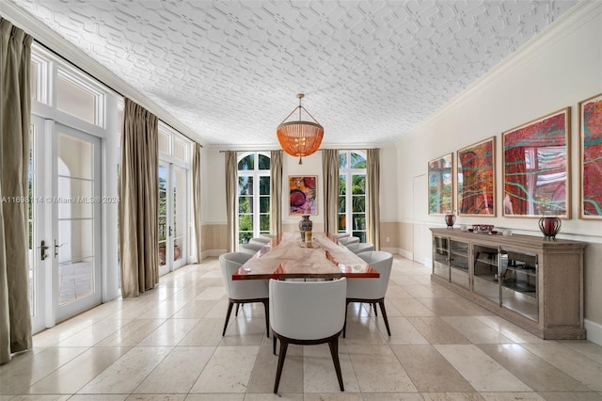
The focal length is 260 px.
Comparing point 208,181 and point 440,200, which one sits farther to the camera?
point 208,181

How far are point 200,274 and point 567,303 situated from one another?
5409 millimetres

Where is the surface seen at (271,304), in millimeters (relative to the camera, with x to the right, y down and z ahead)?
(-221, 777, 1968)

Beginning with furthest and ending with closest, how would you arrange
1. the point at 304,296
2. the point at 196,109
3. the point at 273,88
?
the point at 196,109
the point at 273,88
the point at 304,296

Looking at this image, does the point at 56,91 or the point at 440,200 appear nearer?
the point at 56,91

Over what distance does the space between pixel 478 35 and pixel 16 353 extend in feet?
17.7

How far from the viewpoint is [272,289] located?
1.92 m

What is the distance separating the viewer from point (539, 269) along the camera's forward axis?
261 centimetres

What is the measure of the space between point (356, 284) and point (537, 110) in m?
2.85

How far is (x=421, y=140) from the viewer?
586 centimetres

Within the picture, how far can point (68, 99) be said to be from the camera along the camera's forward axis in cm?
318

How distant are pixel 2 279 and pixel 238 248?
5.28m

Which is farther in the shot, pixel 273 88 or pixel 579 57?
pixel 273 88

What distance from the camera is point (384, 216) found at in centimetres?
736

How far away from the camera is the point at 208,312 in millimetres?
3400

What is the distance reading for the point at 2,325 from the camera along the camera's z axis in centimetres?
215

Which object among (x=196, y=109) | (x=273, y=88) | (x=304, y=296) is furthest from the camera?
(x=196, y=109)

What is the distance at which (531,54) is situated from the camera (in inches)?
118

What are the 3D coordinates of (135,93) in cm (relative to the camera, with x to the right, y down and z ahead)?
(-253, -163, 403)

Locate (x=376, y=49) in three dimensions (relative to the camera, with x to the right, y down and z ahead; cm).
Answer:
(86, -172, 299)

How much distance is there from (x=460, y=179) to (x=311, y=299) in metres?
3.83

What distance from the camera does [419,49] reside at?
9.85ft

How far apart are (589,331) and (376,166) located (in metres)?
5.30
